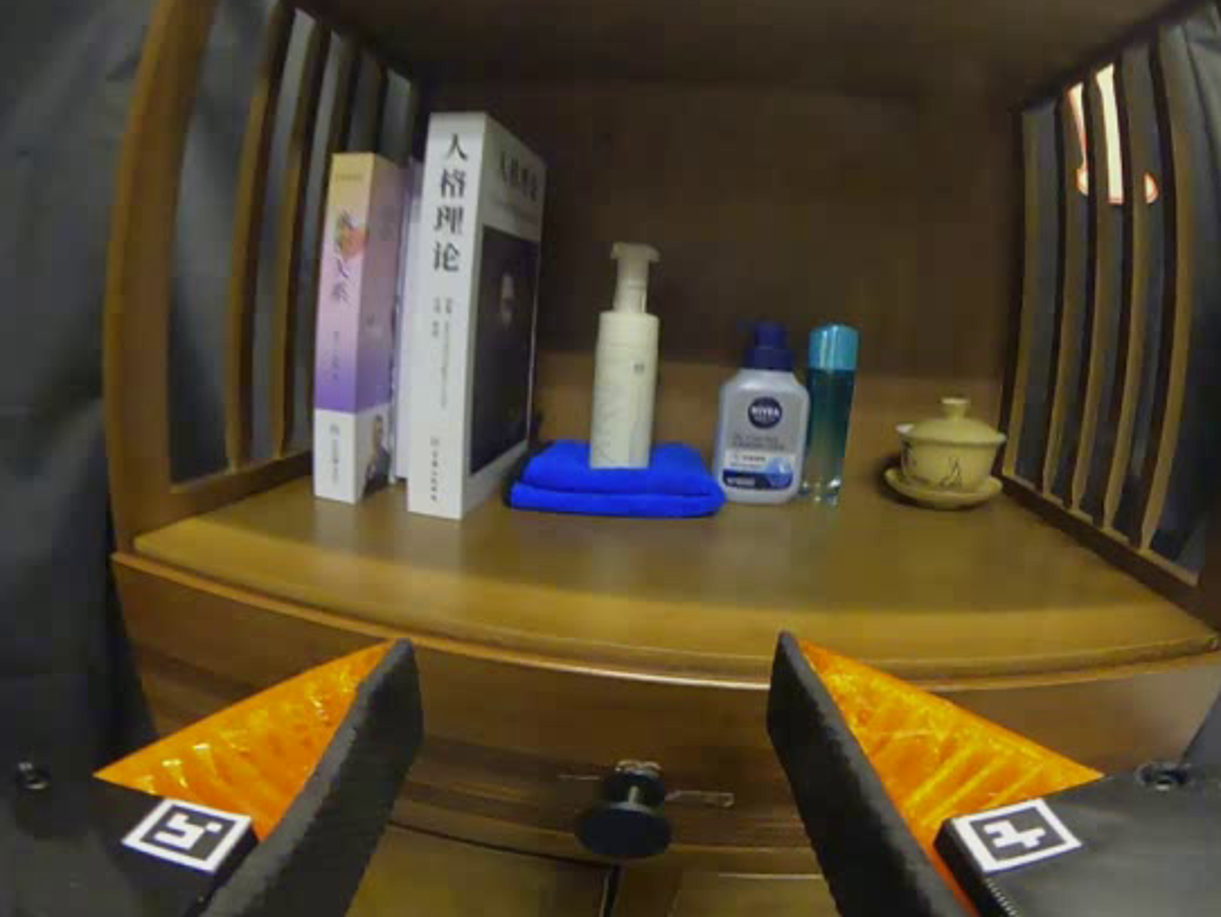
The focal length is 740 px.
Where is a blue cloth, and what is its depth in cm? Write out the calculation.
Pixel: (566, 485)
Edge pixels: (519, 477), (715, 481)
Apparent size = sqrt((715 - 519)^2 + (481 - 477)^2) = 196 px
Real size ≈ 12.2 cm
Depth = focal length * real size / apparent size = 740 * 12.2 / 196 = 46.1 cm
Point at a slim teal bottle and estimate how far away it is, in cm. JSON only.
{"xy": [827, 357], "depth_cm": 49.1}
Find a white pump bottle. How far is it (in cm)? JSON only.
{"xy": [627, 339], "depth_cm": 50.3}
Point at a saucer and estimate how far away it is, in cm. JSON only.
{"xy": [918, 492], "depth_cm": 47.4}
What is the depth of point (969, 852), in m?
0.060
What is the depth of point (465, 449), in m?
0.423
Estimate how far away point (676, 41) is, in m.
0.492
